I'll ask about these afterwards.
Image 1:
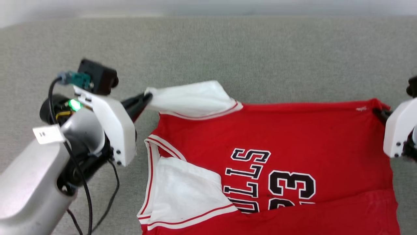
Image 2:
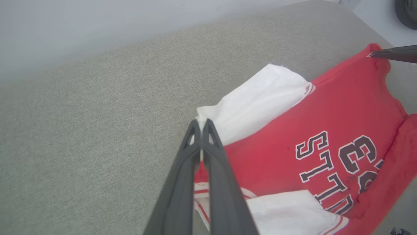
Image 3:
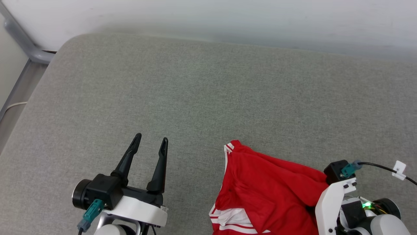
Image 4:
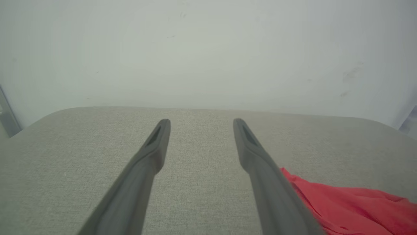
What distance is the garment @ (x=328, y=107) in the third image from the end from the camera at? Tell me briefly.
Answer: Approximately 278 millimeters.
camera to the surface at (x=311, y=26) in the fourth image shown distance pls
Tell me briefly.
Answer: Somewhere near 567 millimeters.
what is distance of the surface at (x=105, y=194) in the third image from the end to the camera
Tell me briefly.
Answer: Maybe 188 millimeters.
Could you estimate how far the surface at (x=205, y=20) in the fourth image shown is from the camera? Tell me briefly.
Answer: It's 533 millimeters away.
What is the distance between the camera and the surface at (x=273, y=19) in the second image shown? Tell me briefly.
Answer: I'd estimate 402 millimeters.
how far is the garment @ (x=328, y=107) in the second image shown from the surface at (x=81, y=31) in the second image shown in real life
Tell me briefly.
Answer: Best guess: 586 millimeters.
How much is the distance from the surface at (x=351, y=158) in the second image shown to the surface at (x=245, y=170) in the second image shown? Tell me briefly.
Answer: 178 millimeters or so.
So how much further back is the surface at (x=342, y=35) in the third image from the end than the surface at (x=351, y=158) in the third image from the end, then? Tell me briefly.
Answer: Something like 150 millimeters.
